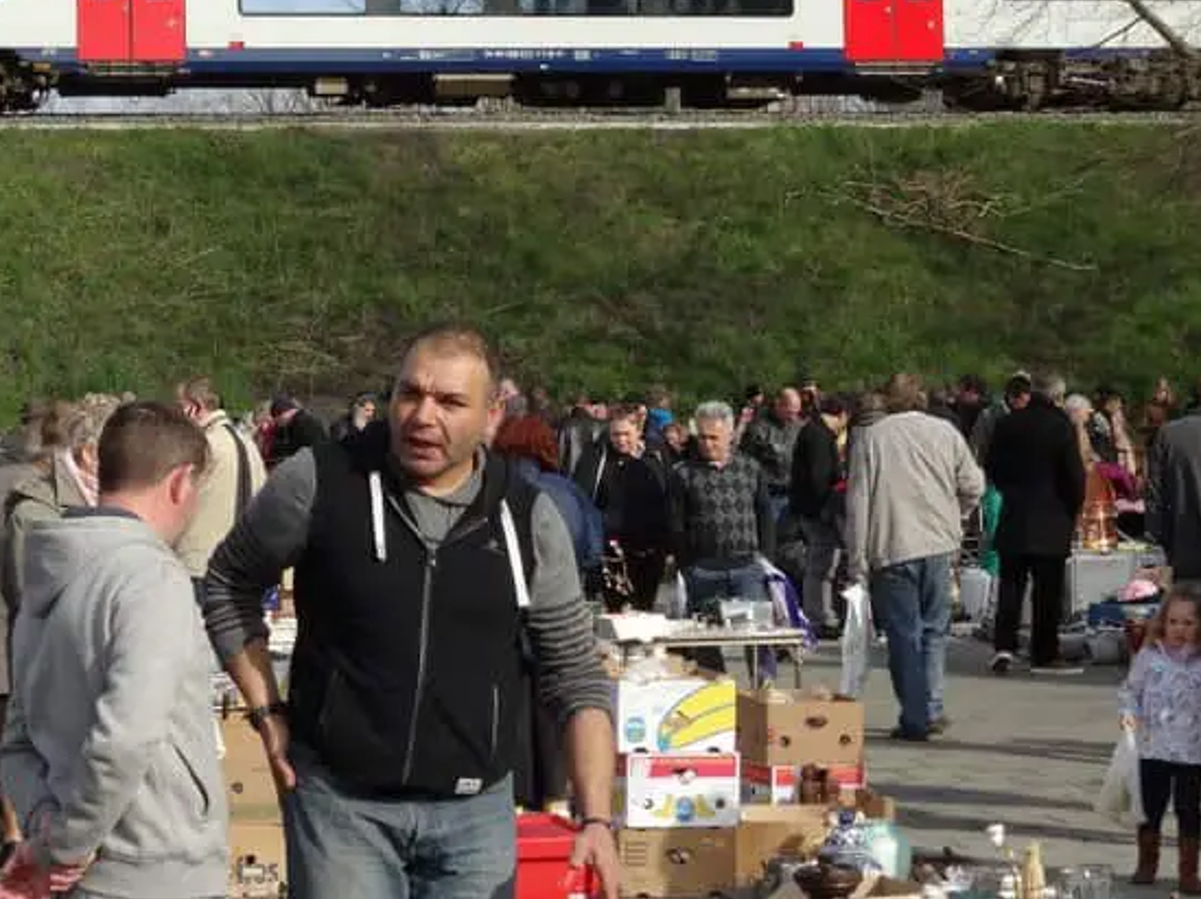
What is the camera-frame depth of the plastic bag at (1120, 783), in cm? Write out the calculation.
Opposite edges: (1122, 730), (1122, 824)
True span across the view ≈ 34.3 cm
Span in pixels = 824 − 730 = 94 px
Focal length ≈ 2730 px
Depth = focal length × true span / span in pixels = 2730 × 34.3 / 94 = 996.2 cm
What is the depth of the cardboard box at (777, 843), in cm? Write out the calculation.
Opposite edges: (733, 829), (825, 829)
True span across the view ≈ 33.1 cm
Span in pixels = 825 − 733 = 92 px
Depth = focal length × true span / span in pixels = 2730 × 33.1 / 92 = 982.2 cm
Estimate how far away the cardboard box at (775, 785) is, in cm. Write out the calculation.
Opposite edges: (741, 779), (801, 779)
True span across the view ≈ 22.7 cm
Span in pixels = 801 − 741 = 60 px
Depth = focal length × true span / span in pixels = 2730 × 22.7 / 60 = 1032.8 cm
